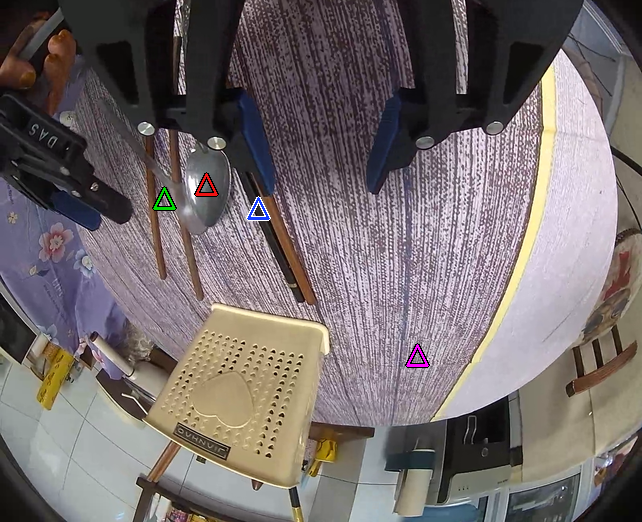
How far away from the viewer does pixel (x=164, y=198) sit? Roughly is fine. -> 7 inches
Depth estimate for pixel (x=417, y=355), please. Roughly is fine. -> 9 inches
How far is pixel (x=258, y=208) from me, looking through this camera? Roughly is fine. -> 6 inches
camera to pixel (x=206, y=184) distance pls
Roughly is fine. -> 5 inches
